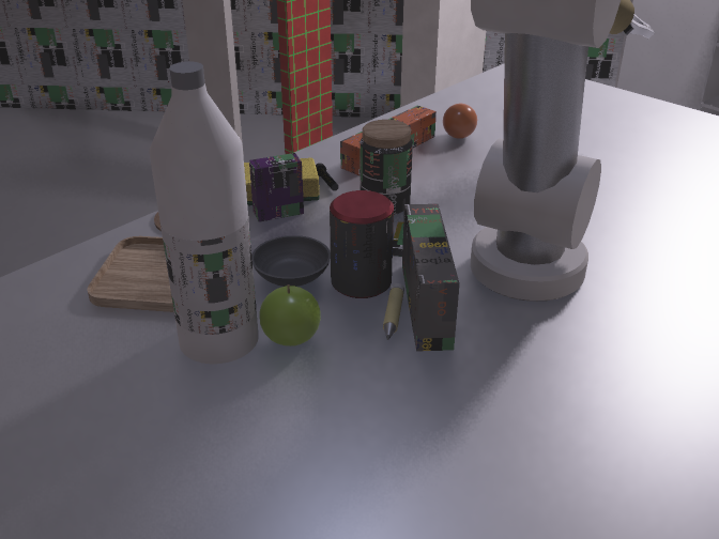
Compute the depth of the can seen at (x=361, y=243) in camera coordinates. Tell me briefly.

Around 909 mm.

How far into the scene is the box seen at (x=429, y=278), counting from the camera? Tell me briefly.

About 834 mm from the camera.

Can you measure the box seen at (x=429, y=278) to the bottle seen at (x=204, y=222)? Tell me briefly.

Estimated: 237 mm.

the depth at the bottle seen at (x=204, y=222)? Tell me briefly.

Roughly 761 mm.

